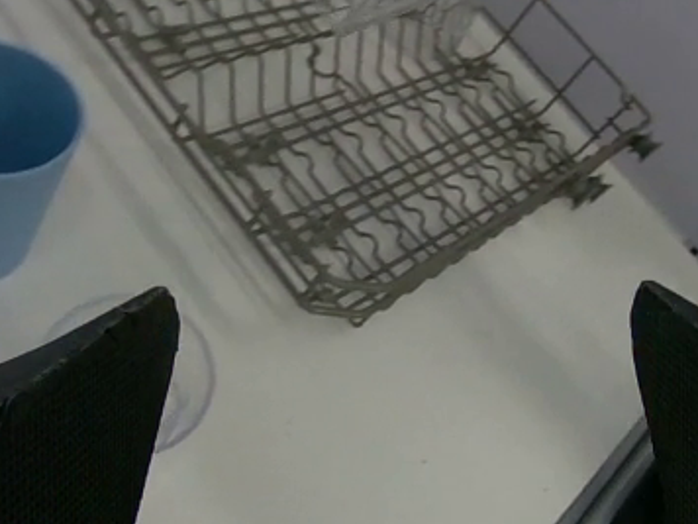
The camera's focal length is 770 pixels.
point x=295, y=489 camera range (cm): 48
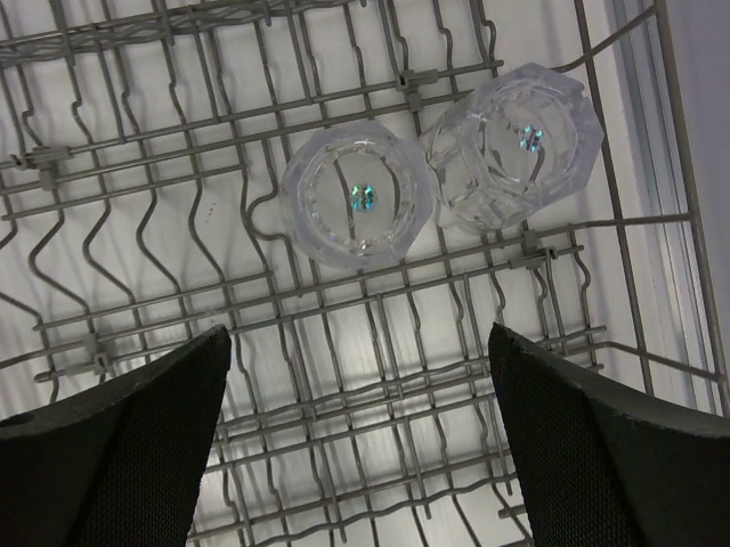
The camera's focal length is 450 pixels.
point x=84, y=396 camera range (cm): 9
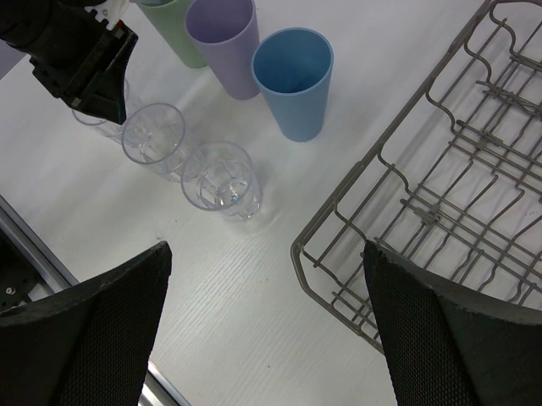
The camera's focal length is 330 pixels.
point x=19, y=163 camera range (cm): 53
